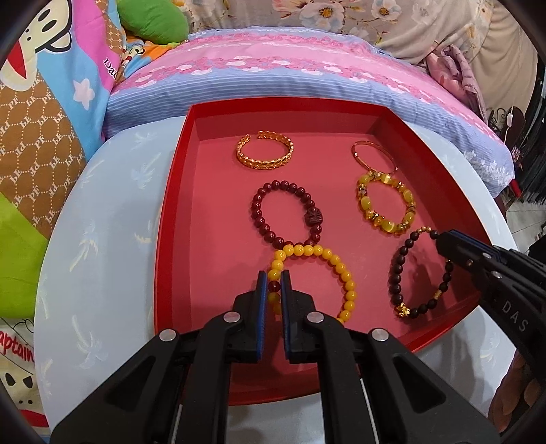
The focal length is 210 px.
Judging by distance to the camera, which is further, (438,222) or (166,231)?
(438,222)

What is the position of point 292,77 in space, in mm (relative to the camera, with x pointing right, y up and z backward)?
(31, 234, -282)

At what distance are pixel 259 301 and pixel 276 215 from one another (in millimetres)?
91

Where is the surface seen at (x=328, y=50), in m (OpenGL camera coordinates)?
(0.173, 0.540, -0.483)

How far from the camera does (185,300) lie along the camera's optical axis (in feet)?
0.39

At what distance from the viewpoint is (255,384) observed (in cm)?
9.8

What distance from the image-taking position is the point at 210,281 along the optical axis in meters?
0.14

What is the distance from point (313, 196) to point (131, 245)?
0.539 ft

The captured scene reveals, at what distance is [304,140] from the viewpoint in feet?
0.75

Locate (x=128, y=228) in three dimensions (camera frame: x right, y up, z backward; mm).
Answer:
(-130, -6, -156)

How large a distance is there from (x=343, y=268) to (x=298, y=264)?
0.03m

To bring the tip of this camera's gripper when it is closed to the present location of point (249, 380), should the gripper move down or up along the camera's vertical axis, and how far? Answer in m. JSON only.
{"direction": "down", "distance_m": 0.061}

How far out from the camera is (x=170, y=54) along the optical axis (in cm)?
40.8

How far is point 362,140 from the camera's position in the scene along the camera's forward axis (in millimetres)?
234

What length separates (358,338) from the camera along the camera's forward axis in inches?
2.68

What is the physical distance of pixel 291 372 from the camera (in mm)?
104

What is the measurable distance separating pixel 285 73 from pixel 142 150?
0.26 m

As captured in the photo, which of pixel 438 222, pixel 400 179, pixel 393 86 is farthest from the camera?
pixel 393 86

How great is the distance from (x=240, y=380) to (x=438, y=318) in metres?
0.16

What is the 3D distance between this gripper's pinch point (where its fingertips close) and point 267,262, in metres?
0.02

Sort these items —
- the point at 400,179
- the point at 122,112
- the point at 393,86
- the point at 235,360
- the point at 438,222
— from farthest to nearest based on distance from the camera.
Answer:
the point at 393,86
the point at 122,112
the point at 400,179
the point at 438,222
the point at 235,360

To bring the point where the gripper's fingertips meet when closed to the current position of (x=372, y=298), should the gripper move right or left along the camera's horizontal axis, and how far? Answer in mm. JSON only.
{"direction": "right", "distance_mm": 72}

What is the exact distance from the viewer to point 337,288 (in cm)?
13.6

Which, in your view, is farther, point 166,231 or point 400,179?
point 400,179

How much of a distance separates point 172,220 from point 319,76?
0.34m

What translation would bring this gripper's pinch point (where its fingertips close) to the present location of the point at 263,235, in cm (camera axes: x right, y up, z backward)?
(-0.7, 2.5, -2.8)

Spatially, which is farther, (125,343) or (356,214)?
(356,214)
